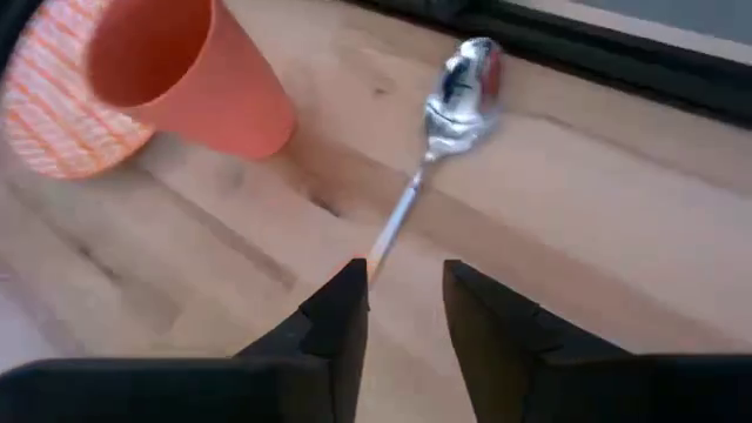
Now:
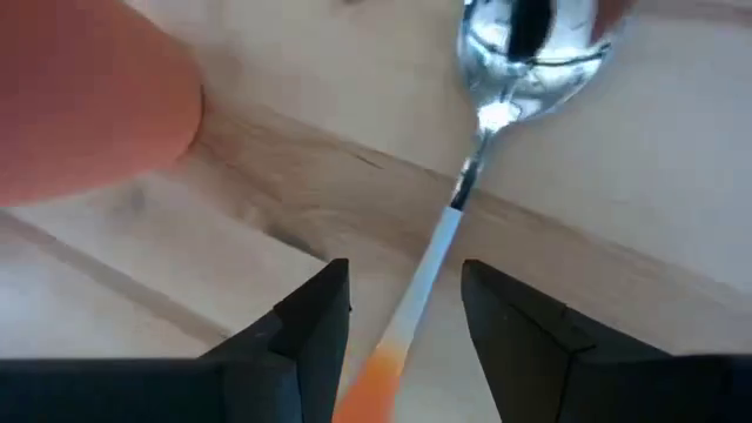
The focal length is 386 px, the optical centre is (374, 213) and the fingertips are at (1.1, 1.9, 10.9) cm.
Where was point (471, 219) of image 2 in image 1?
[420, 197]
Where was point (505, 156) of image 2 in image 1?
[440, 168]
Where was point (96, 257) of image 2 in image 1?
[205, 209]
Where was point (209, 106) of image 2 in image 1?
[296, 131]
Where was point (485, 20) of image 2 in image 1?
[434, 99]
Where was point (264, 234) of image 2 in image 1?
[309, 201]
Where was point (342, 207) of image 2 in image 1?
[354, 189]
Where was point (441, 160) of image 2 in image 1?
[408, 167]
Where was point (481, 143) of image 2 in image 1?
[428, 160]
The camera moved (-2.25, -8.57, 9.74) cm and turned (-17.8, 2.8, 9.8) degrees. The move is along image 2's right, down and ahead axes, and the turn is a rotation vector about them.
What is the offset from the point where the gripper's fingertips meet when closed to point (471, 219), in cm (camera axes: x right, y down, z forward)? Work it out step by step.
Match in image 1: (420, 197)
Lens distortion: small
Corrected for the turn = (420, 197) rotated by (17.8, -2.8, -9.8) degrees = (389, 65)
Shift in y = 65 - 219 = -154 px
Pixels from centre = 65 - 213 = -148 px
Depth = (focal length * move down - pixels from centre * move ahead) / shift = (386 * (-8.57) - (-148) * 9.74) / (-154) = (-3308.02 - (-1441.52)) / (-154) = -1866.5 / (-154) = 12.1 cm
Right of the camera = (x - centre x) * depth / focal length = (471 - 374) * 12.1 / 386 = 3.0 cm
Down from the camera = (y - centre y) * depth / focal length = (219 - 213) * 12.1 / 386 = 0.2 cm
From the fingertips = (right, down, depth) - fingertips = (3.0, 0.2, 12.1) - (1.1, 1.9, 10.9) = (1.9, -1.7, 1.2) cm
Between the fingers? no
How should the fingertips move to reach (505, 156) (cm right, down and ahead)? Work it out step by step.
Match in image 1: (440, 168)
Lens distortion: small
Corrected for the turn = (440, 168) rotated by (17.8, -2.8, -9.8) degrees = (406, 29)
Shift in y = 29 - 156 = -127 px
Pixels from centre = 29 - 213 = -184 px
Depth = (focal length * move down - pixels from centre * move ahead) / shift = (386 * (-8.57) - (-184) * 9.74) / (-127) = (-3308.02 - (-1792.16)) / (-127) = -1515.86 / (-127) = 11.9 cm
Right of the camera = (x - centre x) * depth / focal length = (505 - 374) * 11.9 / 386 = 4.0 cm
Down from the camera = (y - centre y) * depth / focal length = (156 - 213) * 11.9 / 386 = -1.8 cm
From the fingertips = (right, down, depth) - fingertips = (4.0, -1.8, 11.9) - (1.1, 1.9, 10.9) = (2.9, -3.7, 1.0) cm
Between the fingers? no
